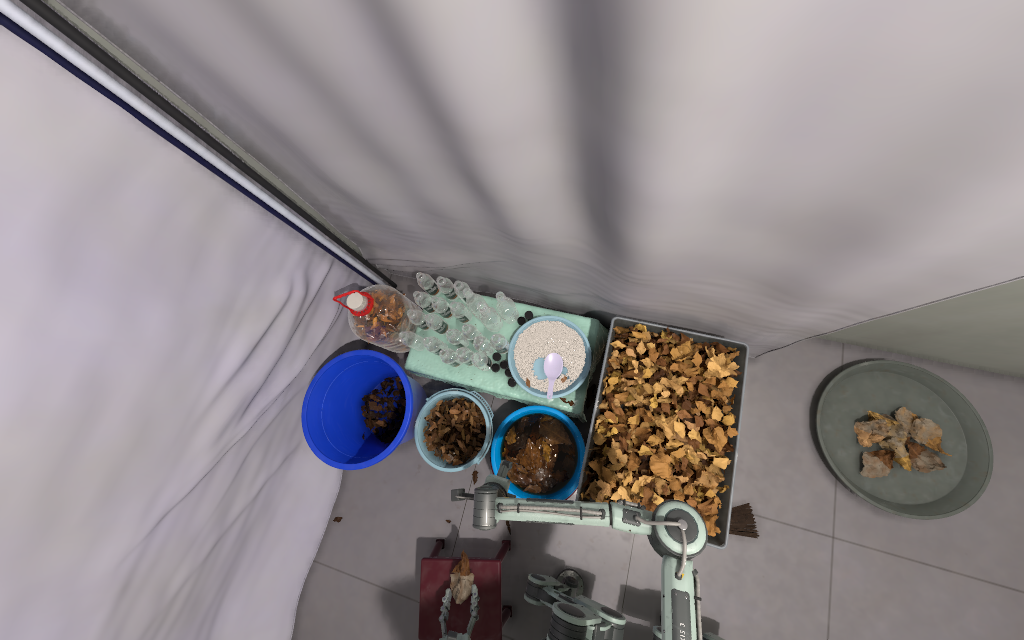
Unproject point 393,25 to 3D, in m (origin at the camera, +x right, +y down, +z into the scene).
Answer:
(-0.146, -0.364, 0.446)

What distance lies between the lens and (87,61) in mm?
578

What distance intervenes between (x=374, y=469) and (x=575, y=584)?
83.3 cm

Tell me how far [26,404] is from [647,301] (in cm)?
130.8

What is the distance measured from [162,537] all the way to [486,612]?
0.893 metres

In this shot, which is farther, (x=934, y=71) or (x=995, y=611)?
(x=995, y=611)

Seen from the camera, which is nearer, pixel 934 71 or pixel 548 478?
pixel 934 71

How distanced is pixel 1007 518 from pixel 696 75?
1776 mm

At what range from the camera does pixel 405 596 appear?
1293mm

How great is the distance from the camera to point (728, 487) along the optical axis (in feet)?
3.163

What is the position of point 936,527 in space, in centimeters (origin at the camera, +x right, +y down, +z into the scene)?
(134.2, 65.6, 114.2)

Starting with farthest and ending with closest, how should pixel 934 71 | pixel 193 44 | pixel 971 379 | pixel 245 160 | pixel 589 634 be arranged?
1. pixel 971 379
2. pixel 245 160
3. pixel 589 634
4. pixel 193 44
5. pixel 934 71

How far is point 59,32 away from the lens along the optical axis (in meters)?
0.558

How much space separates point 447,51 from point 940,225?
68.2 cm

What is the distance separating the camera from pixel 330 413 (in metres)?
1.293

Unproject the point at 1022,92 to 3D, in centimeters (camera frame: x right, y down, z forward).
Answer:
(45.8, -20.4, 32.4)

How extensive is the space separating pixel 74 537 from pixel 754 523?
1794mm

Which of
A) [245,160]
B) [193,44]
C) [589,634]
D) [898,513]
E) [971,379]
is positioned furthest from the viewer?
[971,379]

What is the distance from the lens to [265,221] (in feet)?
3.281

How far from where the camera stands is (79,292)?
0.675 meters

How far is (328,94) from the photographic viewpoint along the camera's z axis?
0.619m

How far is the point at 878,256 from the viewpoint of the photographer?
573 mm

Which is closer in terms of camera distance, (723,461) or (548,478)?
(723,461)
